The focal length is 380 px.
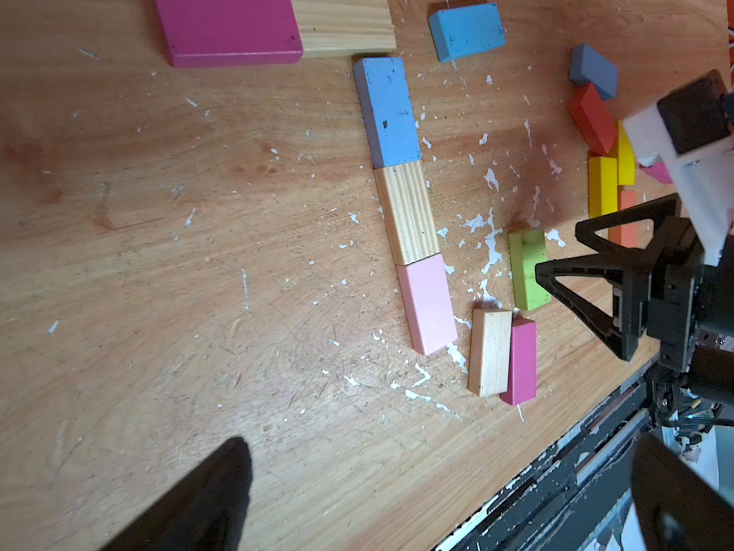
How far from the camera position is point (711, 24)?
16.72 inches

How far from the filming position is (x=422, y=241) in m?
0.25

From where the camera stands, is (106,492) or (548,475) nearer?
(106,492)

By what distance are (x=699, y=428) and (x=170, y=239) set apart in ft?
2.13

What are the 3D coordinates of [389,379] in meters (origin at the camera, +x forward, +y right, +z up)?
(0.264, 0.018, -0.064)

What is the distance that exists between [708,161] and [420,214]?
0.555ft

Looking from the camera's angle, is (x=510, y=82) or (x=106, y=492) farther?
(x=510, y=82)

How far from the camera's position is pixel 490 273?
0.29m

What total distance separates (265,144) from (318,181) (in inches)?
1.31

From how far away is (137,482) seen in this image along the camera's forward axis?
0.21m

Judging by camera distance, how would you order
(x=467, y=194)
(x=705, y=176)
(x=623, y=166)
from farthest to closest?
1. (x=623, y=166)
2. (x=467, y=194)
3. (x=705, y=176)

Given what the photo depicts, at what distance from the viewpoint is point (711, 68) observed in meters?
0.43

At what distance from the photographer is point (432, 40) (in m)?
0.25

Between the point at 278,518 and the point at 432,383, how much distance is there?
11.7 cm

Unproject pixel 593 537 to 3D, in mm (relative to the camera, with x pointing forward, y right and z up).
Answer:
(383, 238, -256)

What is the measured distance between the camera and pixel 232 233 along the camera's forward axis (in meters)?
0.22

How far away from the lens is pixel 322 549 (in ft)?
0.84

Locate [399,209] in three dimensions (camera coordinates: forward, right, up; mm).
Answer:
(240, 22, 40)

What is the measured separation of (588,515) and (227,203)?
43.4cm

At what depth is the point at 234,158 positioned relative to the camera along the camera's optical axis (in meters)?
0.21

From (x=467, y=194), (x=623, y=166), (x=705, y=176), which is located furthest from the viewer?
(x=623, y=166)

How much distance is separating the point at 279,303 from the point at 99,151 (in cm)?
10.3

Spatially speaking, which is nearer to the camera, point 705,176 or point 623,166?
point 705,176
